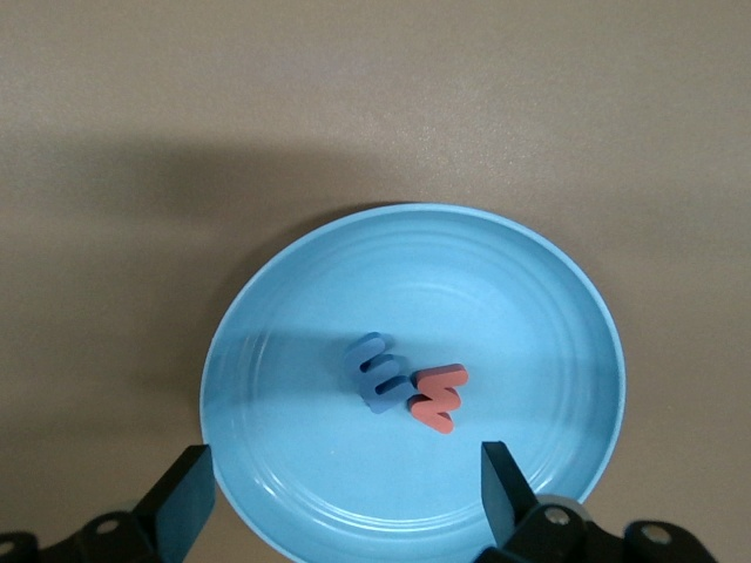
The red letter at (438, 395), when compared with the blue plate at (293, 469) in the photo, sits on the right.
The answer for where the blue letter at (379, 372) is vertically in the image relative to the blue plate at (293, 469) is up.
Increasing the gripper's distance from the blue letter at (379, 372) requires a lateral move to the left.
